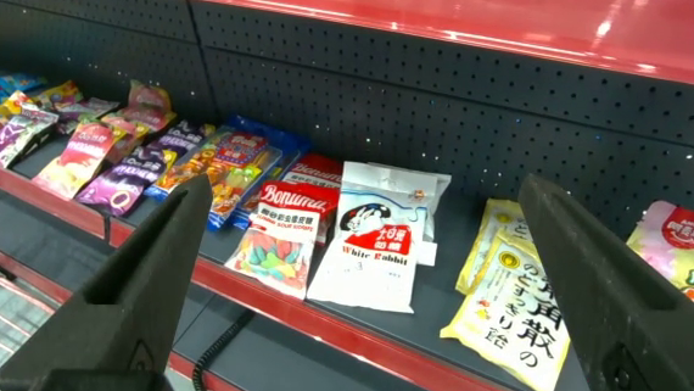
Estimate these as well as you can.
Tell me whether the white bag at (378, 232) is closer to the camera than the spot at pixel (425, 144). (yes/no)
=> Yes.
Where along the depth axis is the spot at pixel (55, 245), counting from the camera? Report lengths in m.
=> About 1.087 m.
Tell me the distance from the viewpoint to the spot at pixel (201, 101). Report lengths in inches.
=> About 31.6 in.
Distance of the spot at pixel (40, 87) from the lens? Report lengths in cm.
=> About 95.7 cm.
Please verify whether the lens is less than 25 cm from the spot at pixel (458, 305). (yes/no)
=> No.
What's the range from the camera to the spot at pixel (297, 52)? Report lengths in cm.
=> About 63.4 cm.
